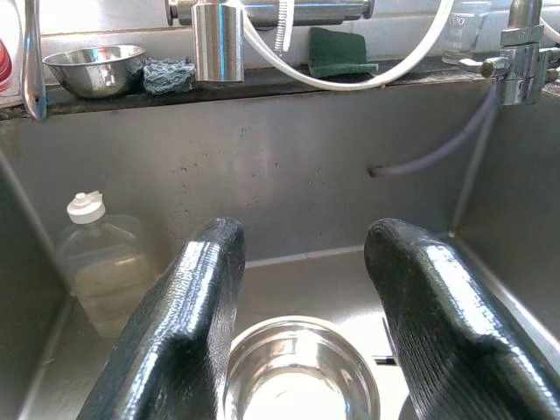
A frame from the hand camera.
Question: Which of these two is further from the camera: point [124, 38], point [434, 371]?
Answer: point [124, 38]

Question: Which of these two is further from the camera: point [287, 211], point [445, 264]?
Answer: point [287, 211]

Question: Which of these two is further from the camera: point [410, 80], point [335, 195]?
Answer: point [335, 195]

